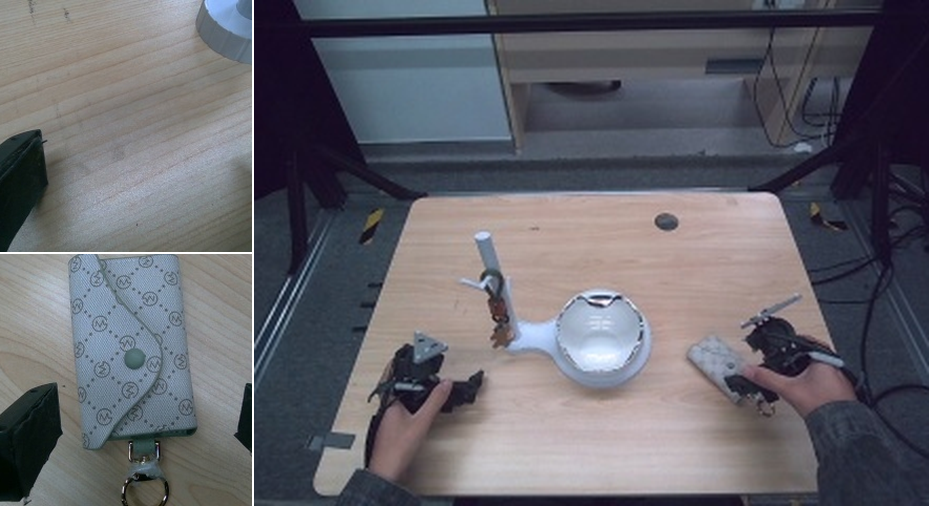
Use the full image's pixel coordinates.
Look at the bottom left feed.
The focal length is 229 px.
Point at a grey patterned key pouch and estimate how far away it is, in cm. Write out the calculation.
Location: (133, 353)
Endpoints: (78, 381), (188, 370)
Size in the image = √((188 - 78)² + (381 - 370)²) = 111 px
Real size ≈ 6.0 cm
Depth = focal length · real size / size in the image = 229 · 6.0 / 111 = 12.4 cm
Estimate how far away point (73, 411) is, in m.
0.142
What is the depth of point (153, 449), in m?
0.129
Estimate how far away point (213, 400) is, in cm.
13.9
